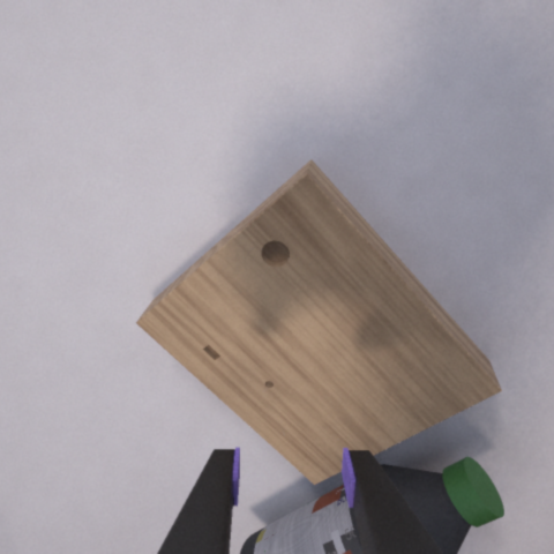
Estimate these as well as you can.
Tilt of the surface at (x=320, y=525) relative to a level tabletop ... 77 deg
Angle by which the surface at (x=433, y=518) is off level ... 46 deg
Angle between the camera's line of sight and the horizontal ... 62 deg
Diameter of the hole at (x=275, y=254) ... 1.3 centimetres
